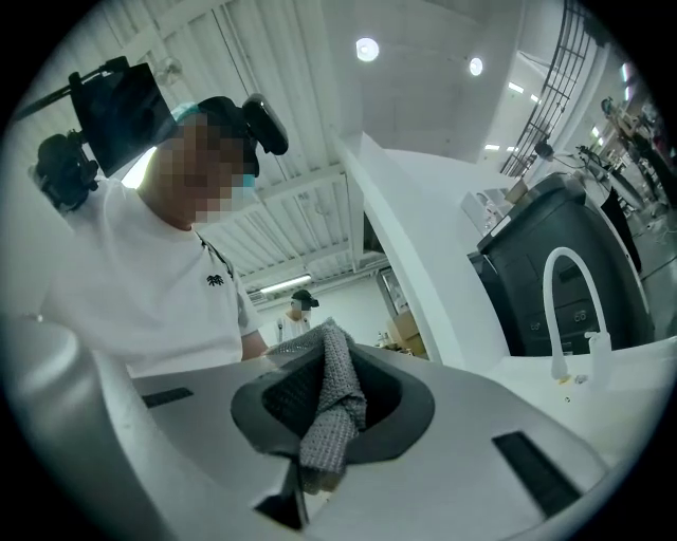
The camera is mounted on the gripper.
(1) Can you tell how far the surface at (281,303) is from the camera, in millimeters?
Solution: 3666 millimeters
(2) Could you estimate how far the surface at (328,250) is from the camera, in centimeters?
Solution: 303.7 centimeters
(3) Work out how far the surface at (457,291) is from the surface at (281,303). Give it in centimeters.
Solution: 365.8 centimeters
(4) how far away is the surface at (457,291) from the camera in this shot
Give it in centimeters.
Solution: 57.3 centimeters
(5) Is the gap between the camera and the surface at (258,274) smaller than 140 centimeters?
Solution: nope
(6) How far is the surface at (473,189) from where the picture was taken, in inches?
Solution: 70.5 inches
